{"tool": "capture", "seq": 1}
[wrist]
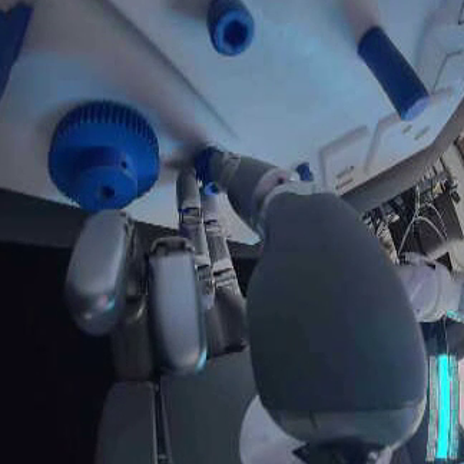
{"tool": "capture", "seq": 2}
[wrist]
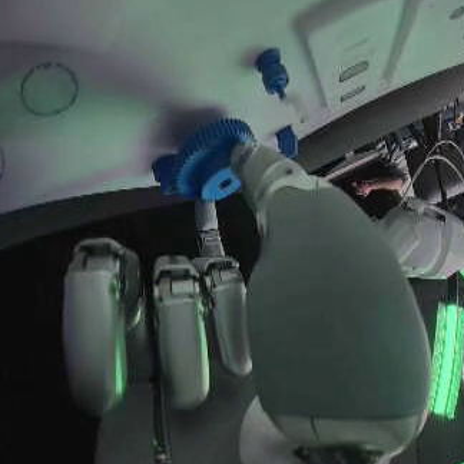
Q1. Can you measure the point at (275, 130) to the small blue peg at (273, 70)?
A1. roughly 11 centimeters

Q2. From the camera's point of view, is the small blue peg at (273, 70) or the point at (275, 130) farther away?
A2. Probably the point at (275, 130).

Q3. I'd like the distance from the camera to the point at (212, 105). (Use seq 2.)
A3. Roughly 12 centimeters from the viewpoint.

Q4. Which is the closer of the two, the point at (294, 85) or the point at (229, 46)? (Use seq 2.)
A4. Closer: the point at (229, 46)

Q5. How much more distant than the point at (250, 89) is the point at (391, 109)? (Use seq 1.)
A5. 4 centimeters more distance.

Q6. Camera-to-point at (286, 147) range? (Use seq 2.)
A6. About 19 centimeters from the camera.

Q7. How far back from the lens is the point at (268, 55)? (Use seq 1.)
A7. That's 7 centimeters.

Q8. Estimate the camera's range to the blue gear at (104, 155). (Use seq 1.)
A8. The depth is 8 centimeters.

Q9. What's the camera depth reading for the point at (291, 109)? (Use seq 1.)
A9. Somewhere near 11 centimeters.

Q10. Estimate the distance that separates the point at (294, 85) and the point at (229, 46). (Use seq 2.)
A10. approx 7 centimeters

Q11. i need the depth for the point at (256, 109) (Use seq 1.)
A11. The camera is 10 centimeters from the point at (256, 109).

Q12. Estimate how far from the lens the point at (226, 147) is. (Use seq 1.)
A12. It's about 13 centimeters away.

